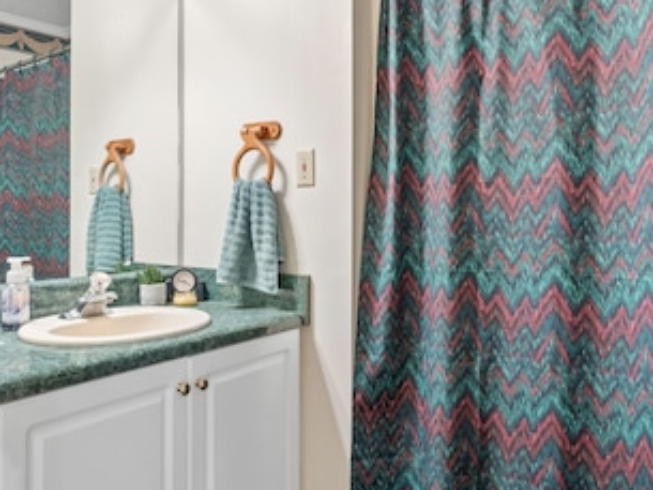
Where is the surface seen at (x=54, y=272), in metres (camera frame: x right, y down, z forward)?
(-0.87, 0.09, 1.84)

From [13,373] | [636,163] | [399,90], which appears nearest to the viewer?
[13,373]

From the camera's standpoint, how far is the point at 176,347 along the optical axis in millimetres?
1446

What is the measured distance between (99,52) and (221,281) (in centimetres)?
89

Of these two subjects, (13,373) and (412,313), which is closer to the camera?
(13,373)

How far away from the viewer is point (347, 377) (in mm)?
1869

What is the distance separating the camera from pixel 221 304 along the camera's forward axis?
2.03 meters

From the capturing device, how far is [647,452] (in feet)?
4.97

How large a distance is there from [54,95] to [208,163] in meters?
0.55

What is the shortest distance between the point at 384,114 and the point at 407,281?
520 millimetres

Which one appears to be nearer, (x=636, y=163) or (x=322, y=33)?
(x=636, y=163)

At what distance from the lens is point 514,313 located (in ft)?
5.55

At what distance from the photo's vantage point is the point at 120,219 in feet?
6.77

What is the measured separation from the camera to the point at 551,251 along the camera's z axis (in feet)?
5.35

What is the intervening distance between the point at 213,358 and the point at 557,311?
36.8 inches

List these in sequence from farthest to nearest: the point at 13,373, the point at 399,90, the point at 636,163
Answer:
the point at 399,90 → the point at 636,163 → the point at 13,373

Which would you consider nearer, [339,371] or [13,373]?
[13,373]

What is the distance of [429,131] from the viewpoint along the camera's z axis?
1.78 m

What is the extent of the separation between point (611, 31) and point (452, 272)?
0.77 m

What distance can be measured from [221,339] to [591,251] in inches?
39.9

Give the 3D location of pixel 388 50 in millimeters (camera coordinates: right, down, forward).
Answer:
(189, -610, 1805)

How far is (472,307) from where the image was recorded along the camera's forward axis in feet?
5.77

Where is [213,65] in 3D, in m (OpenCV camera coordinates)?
(-0.41, -0.65, 2.07)
